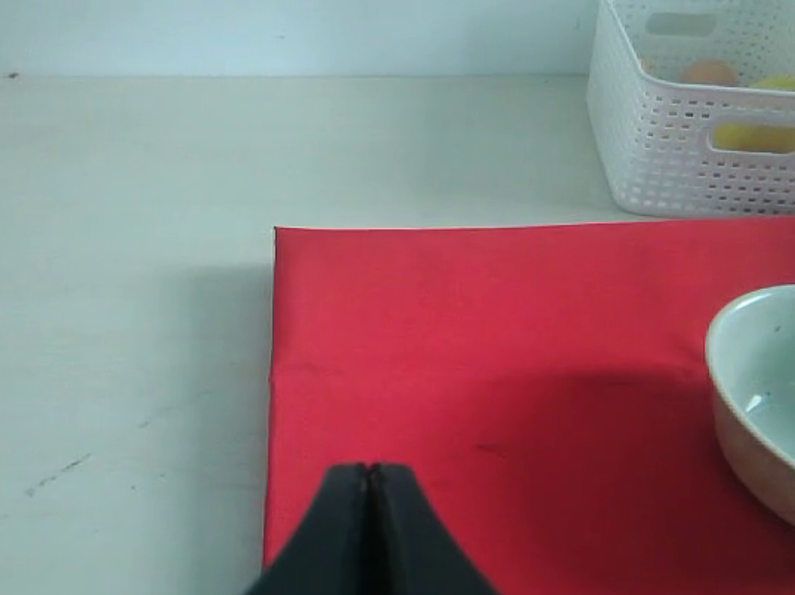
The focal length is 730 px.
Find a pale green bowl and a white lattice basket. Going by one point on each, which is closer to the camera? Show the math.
Pale green bowl: pixel (782, 400), depth ~ 31.6 cm
White lattice basket: pixel (724, 120), depth ~ 42.2 cm
Depths: 31.6 < 42.2
Closer: pale green bowl
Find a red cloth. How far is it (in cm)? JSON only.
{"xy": [517, 443], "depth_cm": 31.2}
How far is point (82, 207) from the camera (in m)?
0.47
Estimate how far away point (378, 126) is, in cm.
57.5
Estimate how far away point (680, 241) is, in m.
0.41
